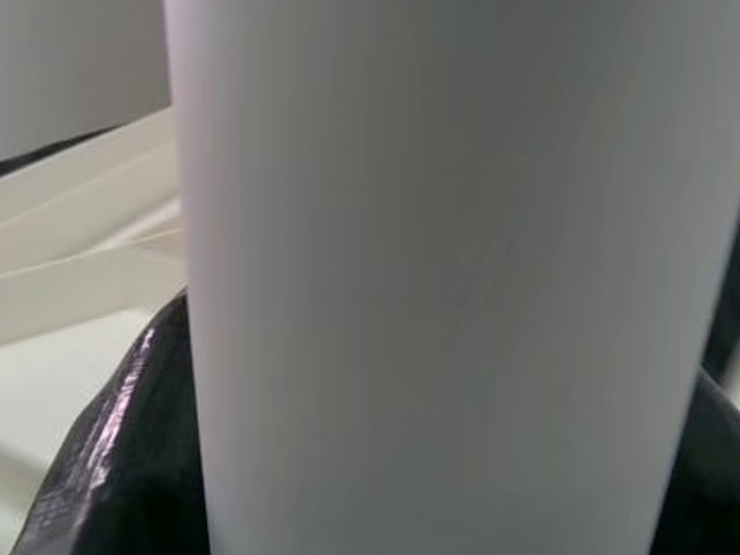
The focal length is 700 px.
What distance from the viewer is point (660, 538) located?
0.064 m

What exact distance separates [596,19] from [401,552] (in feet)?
0.136

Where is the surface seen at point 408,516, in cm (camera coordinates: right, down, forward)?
(0.3, 1.8, 5.5)

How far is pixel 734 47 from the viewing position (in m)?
0.047

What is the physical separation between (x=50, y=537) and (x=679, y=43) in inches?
2.30

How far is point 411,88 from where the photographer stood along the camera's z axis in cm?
4.5

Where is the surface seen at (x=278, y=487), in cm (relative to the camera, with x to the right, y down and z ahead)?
(-0.7, 1.6, 5.5)

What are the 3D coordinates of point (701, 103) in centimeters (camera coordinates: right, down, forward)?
(2.3, -1.2, 4.8)

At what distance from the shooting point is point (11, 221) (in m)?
0.363

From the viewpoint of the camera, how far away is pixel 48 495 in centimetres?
5.7

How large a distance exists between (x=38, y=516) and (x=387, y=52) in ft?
0.150

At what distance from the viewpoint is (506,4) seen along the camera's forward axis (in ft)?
0.140

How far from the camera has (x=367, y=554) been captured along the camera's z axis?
0.056 m

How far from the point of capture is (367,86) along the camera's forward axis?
46 millimetres

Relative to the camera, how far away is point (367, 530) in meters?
0.055
